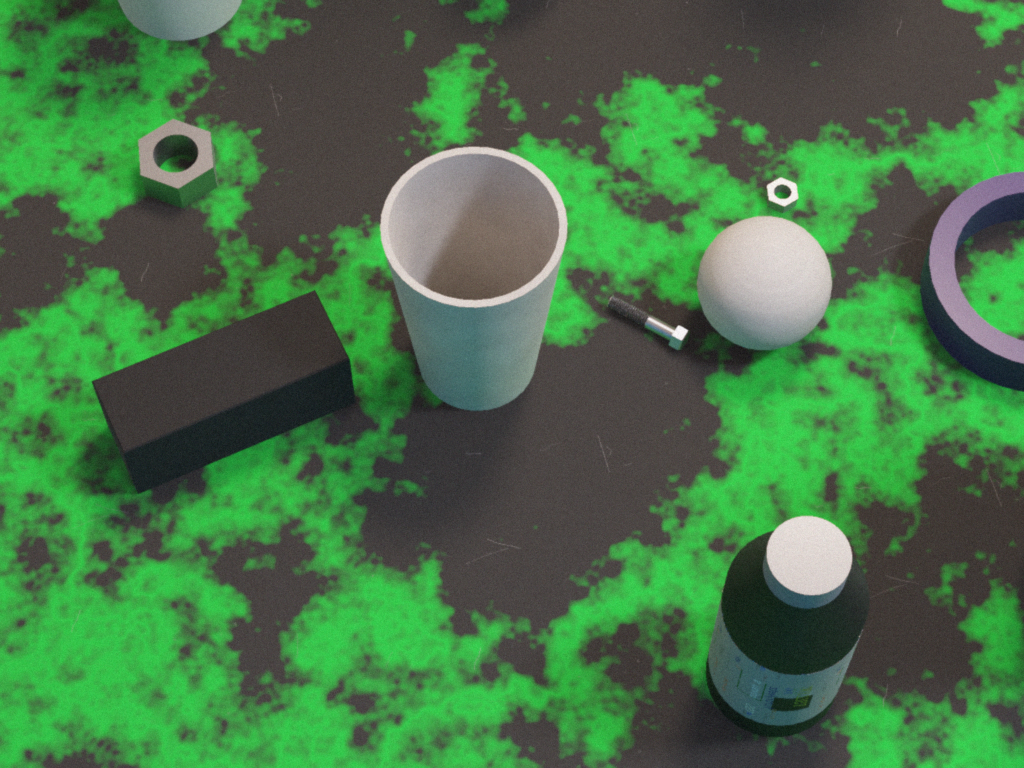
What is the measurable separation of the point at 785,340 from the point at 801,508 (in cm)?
7.1

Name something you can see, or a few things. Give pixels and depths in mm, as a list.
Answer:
- bottle (786, 628): 795 mm
- ball (764, 283): 912 mm

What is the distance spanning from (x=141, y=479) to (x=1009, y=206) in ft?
1.295

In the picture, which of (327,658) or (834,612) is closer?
(834,612)

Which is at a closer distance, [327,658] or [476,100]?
[327,658]

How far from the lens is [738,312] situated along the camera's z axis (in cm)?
91.9

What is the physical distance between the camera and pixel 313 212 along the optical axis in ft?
3.244

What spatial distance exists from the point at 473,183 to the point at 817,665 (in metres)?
0.237

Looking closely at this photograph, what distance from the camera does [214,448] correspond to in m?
0.922

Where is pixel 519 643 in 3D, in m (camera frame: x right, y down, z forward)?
(0.003, 0.105, 0.896)

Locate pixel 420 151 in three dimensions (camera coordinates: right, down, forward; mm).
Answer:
(-41, -105, 1004)

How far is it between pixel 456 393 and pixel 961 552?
0.720 feet

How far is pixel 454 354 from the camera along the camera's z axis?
0.888 metres

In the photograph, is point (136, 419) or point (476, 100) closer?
point (136, 419)

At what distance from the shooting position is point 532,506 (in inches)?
36.37

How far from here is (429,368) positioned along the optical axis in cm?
92.0

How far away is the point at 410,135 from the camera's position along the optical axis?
100.7cm

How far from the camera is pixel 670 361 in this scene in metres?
0.955
